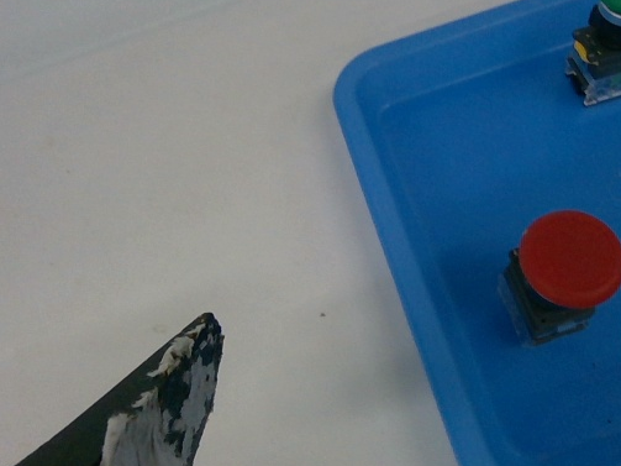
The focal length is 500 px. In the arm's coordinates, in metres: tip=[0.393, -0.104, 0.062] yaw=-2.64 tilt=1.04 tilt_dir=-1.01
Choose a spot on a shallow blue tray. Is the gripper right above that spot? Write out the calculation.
Shallow blue tray: pixel (388, 229)
Where the gripper would land: (445, 411)
Offset right in the picture ≈ -0.022 m
Offset up in the picture ≈ 0.087 m
Picture right, in the arm's axes = (cos(yaw), sin(yaw)) = (cos(-2.64), sin(-2.64)) = (-0.877, -0.481)
Picture up, in the arm's axes = (-sin(yaw), cos(yaw)) = (0.481, -0.877)
Move = offset right × picture right + offset up × picture up = -0.022 × (-0.877, -0.481) + 0.087 × (0.481, -0.877) = (0.061, -0.066) m
New position = tip + move = (0.393, -0.104) + (0.061, -0.066) = (0.454, -0.170) m
Distance to move = √(0.061² + (-0.066)²) = 0.090 m
Lined up (within 0.02 m)? 0.090 ≥ 0.02, so no
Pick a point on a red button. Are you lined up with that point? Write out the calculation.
Red button: pixel (572, 260)
Where the gripper would land: (445, 411)
Offset right in the picture ≈ 0.051 m
Offset up in the picture ≈ 0.046 m
Picture right, in the arm's axes = (cos(yaw), sin(yaw)) = (cos(-2.64), sin(-2.64)) = (-0.877, -0.481)
Picture up, in the arm's axes = (-sin(yaw), cos(yaw)) = (0.481, -0.877)
Move = offset right × picture right + offset up × picture up = 0.051 × (-0.877, -0.481) + 0.046 × (0.481, -0.877) = (-0.023, -0.065) m
New position = tip + move = (0.393, -0.104) + (-0.023, -0.065) = (0.370, -0.169) m
Distance to move = √((-0.023)² + (-0.065)²) = 0.069 m
Lined up (within 0.02 m)? 0.069 ≥ 0.02, so no
